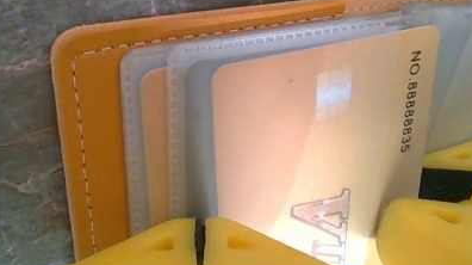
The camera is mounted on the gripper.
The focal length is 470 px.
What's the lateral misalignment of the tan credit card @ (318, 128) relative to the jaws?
Something like 2.4 cm right.
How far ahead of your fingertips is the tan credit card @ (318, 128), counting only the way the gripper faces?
About 1.2 cm, forward only.
